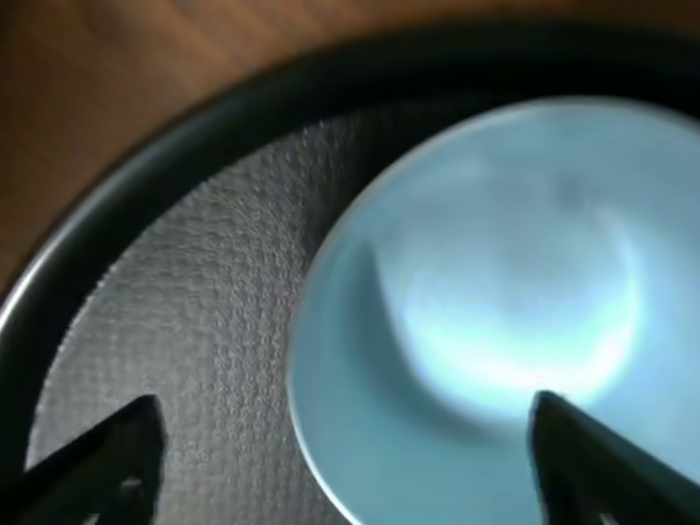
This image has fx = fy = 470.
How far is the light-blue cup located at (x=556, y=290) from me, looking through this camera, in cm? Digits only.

14.9

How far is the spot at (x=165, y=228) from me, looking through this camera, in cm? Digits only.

14.6

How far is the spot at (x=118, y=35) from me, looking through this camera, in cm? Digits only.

13.7

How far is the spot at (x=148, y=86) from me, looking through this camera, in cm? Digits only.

14.0

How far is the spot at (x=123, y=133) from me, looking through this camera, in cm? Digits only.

14.3

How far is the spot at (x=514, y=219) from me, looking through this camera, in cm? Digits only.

14.4

